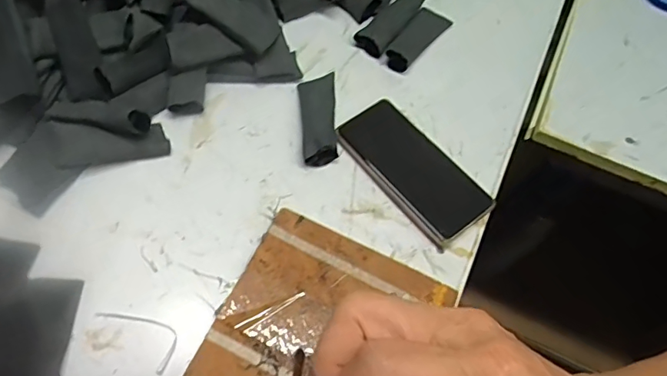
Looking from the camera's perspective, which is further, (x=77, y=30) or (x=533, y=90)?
(x=533, y=90)

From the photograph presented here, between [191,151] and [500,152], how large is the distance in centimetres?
32.2

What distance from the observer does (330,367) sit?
0.567 ft

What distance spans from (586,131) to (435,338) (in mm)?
465

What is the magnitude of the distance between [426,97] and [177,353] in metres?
0.371

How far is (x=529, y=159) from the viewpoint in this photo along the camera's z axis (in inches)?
31.64

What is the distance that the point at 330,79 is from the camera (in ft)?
1.774

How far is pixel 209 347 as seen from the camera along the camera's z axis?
15.44 inches

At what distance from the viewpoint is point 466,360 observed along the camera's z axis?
0.152 m

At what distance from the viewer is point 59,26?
1.536 feet

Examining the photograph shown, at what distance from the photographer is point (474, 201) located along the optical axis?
0.487 metres

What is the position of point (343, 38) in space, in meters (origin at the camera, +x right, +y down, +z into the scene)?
(0.010, -0.175, 0.591)

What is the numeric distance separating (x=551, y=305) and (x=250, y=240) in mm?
773

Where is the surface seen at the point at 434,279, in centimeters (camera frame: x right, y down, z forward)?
(9.0, 8.3, 45.3)

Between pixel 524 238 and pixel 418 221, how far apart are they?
0.544 metres

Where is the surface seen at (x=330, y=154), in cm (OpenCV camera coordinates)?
(-0.5, -3.3, 49.7)

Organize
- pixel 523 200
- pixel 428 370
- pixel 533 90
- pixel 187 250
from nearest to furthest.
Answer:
pixel 428 370 → pixel 187 250 → pixel 533 90 → pixel 523 200

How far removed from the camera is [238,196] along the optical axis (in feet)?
1.567

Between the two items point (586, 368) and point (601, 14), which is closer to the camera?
point (601, 14)

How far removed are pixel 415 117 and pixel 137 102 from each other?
0.292 m

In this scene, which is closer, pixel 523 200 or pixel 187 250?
pixel 187 250

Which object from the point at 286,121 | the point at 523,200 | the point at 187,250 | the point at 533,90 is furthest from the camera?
the point at 523,200

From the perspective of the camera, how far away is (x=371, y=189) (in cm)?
49.9
